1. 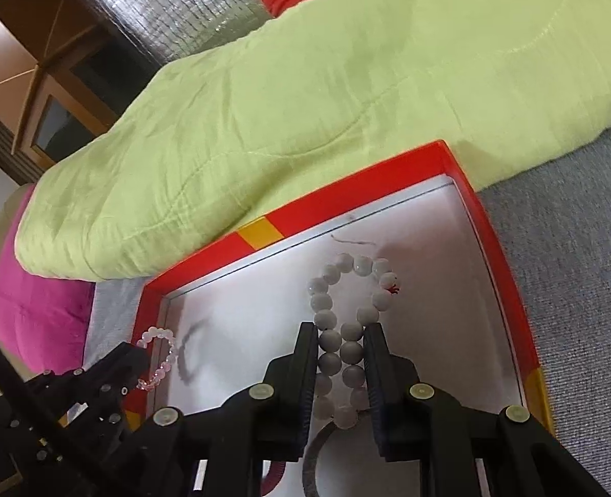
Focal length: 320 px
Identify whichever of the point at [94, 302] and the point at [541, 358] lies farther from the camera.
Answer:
point at [94, 302]
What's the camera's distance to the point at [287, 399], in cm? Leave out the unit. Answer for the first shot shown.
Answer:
7.9
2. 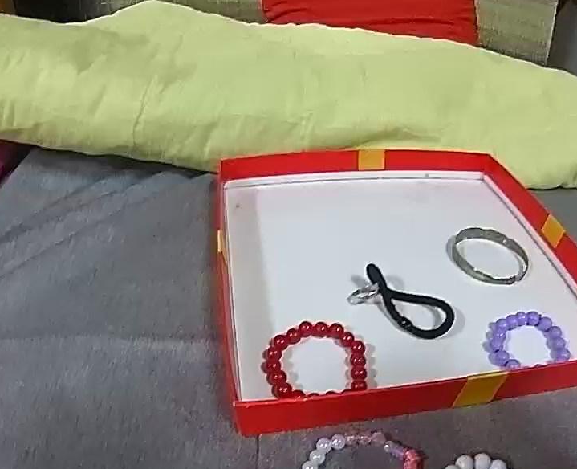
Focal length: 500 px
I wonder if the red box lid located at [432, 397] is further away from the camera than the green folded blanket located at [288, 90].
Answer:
no
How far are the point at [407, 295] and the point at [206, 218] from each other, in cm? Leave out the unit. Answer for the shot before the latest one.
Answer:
14.9
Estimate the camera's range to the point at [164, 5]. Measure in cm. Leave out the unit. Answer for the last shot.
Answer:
72.3
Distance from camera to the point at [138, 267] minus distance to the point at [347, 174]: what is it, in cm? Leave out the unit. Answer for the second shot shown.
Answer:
-9.7
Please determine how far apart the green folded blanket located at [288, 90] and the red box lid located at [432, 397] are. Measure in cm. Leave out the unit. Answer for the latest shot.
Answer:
32.0
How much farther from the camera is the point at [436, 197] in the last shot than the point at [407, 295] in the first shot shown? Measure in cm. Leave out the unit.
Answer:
30.1
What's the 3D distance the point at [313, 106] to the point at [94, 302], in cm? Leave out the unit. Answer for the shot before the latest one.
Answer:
44.1
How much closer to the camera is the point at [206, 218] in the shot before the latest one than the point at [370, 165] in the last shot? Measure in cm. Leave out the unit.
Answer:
24.2
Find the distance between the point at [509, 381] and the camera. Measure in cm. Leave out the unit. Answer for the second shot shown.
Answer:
24.5
